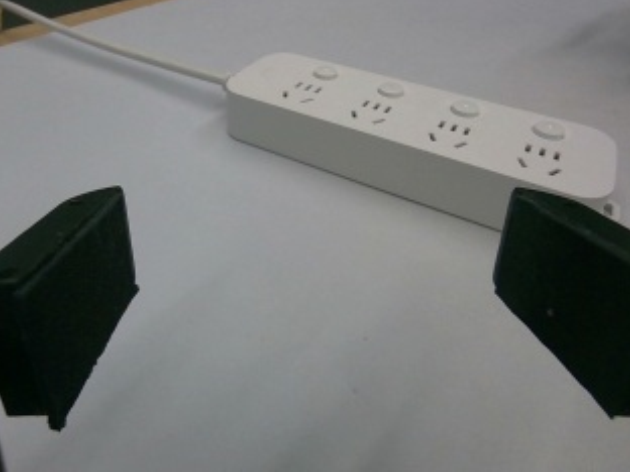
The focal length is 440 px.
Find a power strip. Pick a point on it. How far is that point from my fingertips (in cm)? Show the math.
Where the fingertips would meet: at (322, 237), depth ≈ 11.2 cm
Power strip: at (445, 148), depth ≈ 21.0 cm
Forward = object depth − fingertip depth = 21.0 − 11.2 = 9.8 cm
Right of the fingertips ≈ 6.8 cm
Down from the fingertips ≈ -4.1 cm
Distance = √(forward² + right² + down²) = √(9.8² + 6.8² + (-4.1)²) = 12.6 cm
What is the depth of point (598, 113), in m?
0.297
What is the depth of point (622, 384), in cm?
7.1
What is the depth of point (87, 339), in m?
0.080
